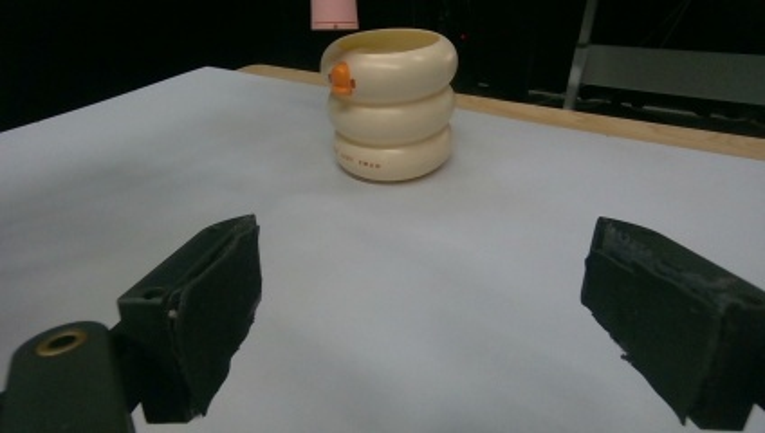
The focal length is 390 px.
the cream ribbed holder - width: 9.6 cm.
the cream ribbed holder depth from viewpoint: 26.1 cm.
